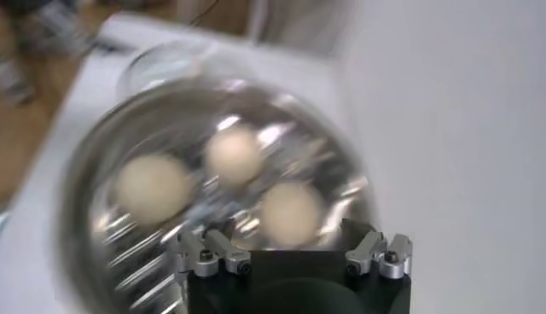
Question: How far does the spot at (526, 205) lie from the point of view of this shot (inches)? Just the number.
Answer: 11.7

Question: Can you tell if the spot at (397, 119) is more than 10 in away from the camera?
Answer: yes

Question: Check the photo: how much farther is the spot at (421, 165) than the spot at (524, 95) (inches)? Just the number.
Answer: 5.4

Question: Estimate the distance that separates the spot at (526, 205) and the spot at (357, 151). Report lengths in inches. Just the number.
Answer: 14.3

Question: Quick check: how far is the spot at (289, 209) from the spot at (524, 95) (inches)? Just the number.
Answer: 11.7

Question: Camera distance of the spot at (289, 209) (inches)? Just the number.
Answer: 12.4

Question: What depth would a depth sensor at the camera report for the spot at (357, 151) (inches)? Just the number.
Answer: 25.4

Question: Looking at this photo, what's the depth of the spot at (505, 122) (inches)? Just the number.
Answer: 13.1

